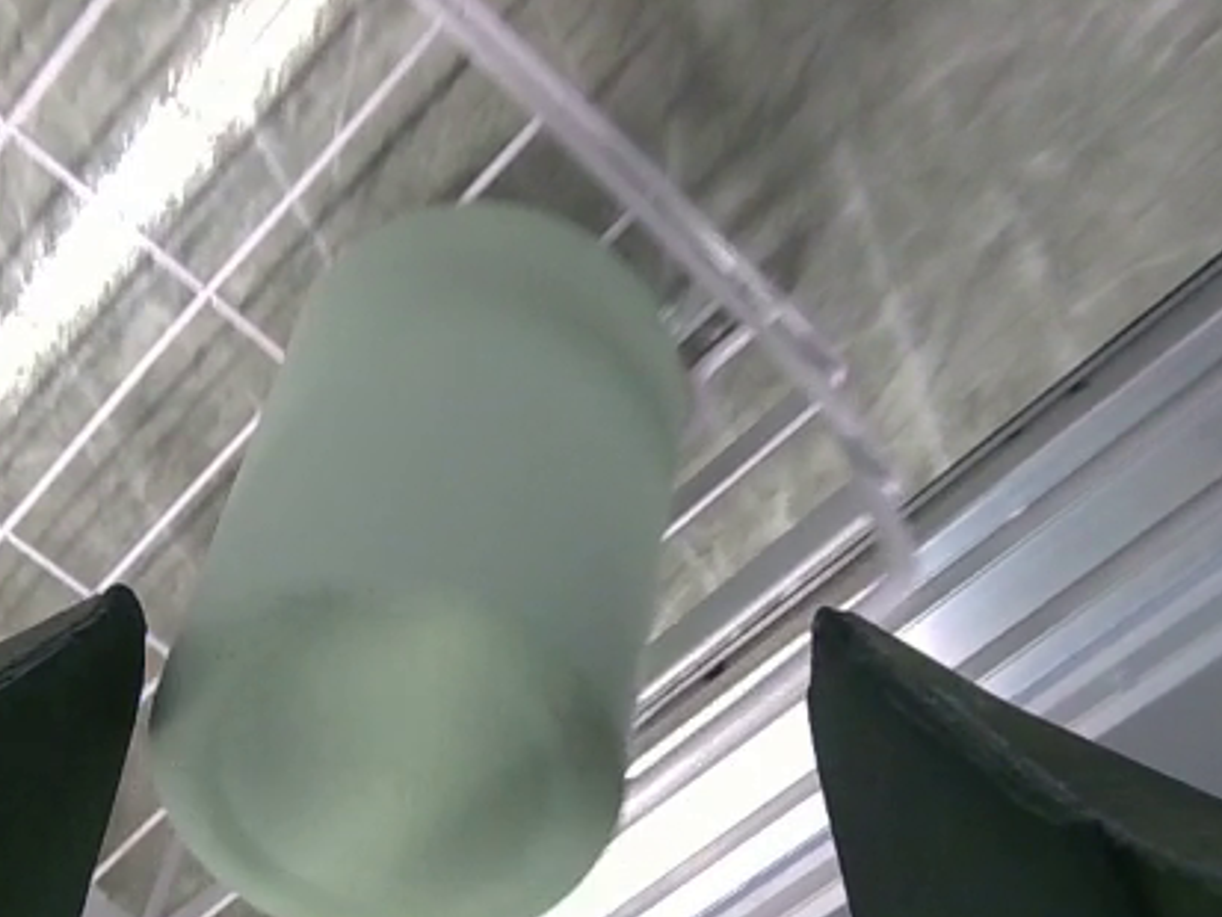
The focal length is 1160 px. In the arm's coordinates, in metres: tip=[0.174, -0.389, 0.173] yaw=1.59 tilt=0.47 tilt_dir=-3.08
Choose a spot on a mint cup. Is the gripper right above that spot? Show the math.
Mint cup: at (389, 726)
Going straight down, the gripper lands at: (473, 627)
Gap right in the picture ≈ -0.009 m
Gap up in the picture ≈ -0.006 m
Picture right, in the arm's axes = (cos(yaw), sin(yaw)) = (cos(1.59), sin(1.59)) = (-0.019, 1.000)
Picture up, in the arm's axes = (-sin(yaw), cos(yaw)) = (-1.000, -0.019)
Move = gap right × picture right + gap up × picture up = -0.009 × (-0.019, 1.000) + (-0.006) × (-1.000, -0.019) = (0.006, -0.009) m
Goal = tip + move = (0.174, -0.389) + (0.006, -0.009) = (0.180, -0.398) m
Distance to move = √(0.006² + (-0.009)²) = 0.011 m
Lined up (within 0.02 m)? 0.011 < 0.02, so yes
